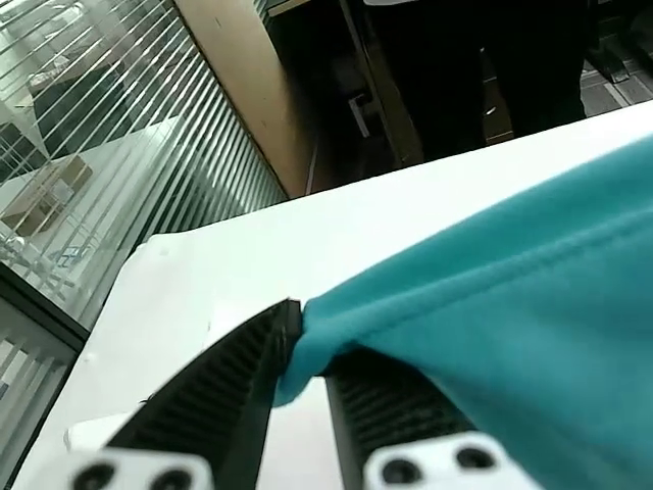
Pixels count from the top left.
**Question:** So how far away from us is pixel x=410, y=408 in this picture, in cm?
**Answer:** 8.9 cm

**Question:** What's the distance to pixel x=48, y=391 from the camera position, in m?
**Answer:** 0.632 m

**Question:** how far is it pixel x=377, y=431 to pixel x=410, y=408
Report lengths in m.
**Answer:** 0.009 m

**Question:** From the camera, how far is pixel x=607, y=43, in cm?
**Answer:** 190.4 cm

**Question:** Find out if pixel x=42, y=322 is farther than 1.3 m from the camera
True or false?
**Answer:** False

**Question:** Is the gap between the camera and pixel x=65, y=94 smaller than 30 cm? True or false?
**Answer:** False

